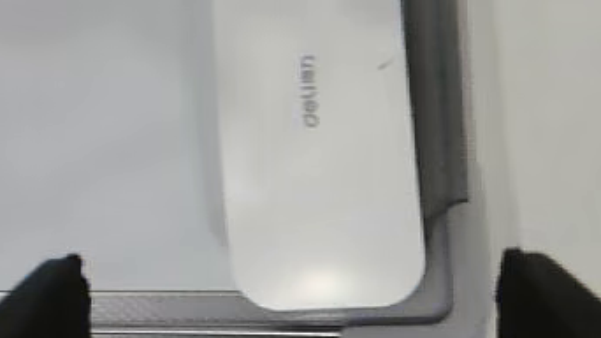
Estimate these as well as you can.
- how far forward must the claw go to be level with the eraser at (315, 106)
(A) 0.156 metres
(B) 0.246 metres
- A
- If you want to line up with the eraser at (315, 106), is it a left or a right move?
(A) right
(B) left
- A
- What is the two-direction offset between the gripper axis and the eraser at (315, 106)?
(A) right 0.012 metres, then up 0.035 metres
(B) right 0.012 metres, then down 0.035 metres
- B
